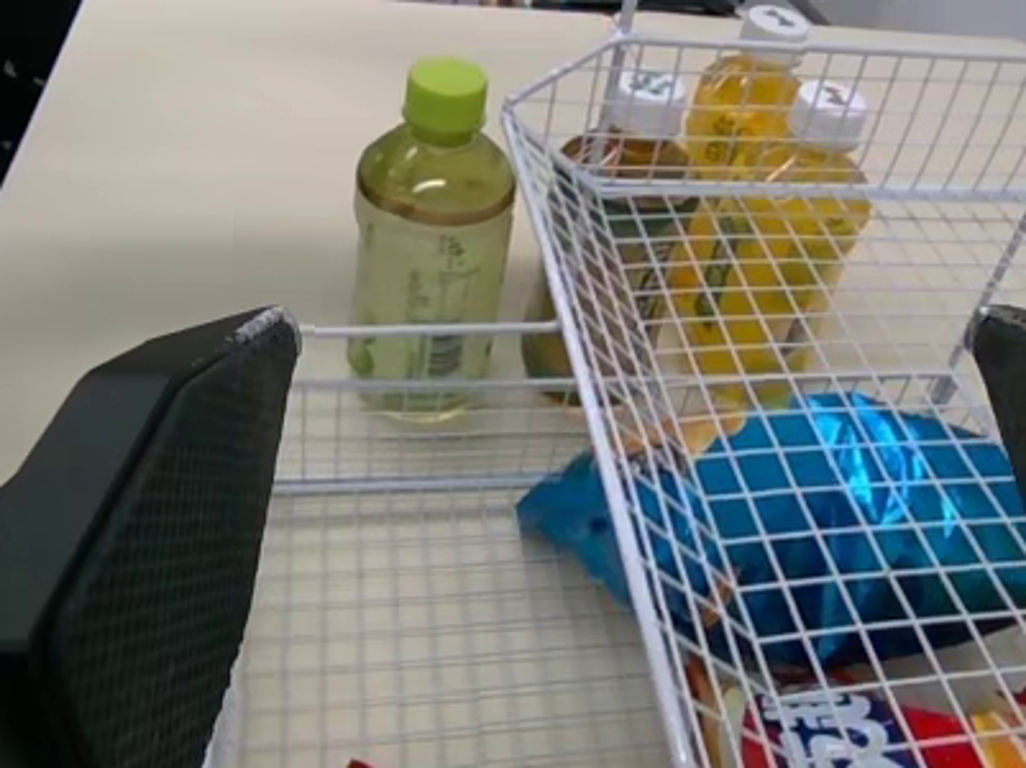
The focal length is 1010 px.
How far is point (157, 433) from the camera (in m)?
0.07
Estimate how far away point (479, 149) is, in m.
0.38
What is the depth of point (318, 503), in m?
0.39
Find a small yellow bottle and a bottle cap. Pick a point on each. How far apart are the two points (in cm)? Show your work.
Small yellow bottle: at (761, 259), depth ≈ 40.7 cm
Bottle cap: at (443, 106), depth ≈ 35.6 cm
Offset across the image ≈ 13.4 cm
Depth offset = 40.7 − 35.6 = 5.1 cm
Distance = √(offset across the image² + depth offset²) = √(13.4² + 5.1²) = 14.3 cm
